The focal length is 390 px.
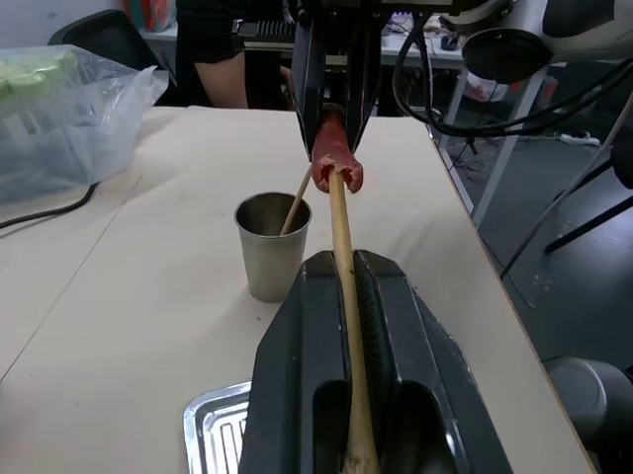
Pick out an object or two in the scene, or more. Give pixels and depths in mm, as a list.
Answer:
- skewer [341,238]: 97 mm
- sausage [336,166]: 127 mm

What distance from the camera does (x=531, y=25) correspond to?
282mm

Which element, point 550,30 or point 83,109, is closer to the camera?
point 550,30

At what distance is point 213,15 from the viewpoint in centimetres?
83.0

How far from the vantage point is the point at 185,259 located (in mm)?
389

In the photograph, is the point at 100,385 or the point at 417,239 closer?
the point at 100,385

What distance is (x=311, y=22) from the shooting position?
0.163 m

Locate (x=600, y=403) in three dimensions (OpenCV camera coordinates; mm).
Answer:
(282, 163, 375)

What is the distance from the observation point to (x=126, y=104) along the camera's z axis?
1.678 feet

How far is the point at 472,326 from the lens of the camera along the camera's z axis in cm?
33.1

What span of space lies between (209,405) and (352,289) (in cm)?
21.9

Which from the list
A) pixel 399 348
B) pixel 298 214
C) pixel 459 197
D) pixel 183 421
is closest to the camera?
pixel 399 348

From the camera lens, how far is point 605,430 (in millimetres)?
369

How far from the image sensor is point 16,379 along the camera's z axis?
0.922ft

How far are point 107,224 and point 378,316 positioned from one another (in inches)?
17.14

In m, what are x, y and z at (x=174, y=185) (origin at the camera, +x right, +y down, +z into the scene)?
(-0.178, -0.068, 0.501)

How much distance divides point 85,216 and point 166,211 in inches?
3.50

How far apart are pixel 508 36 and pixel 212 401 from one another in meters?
0.342
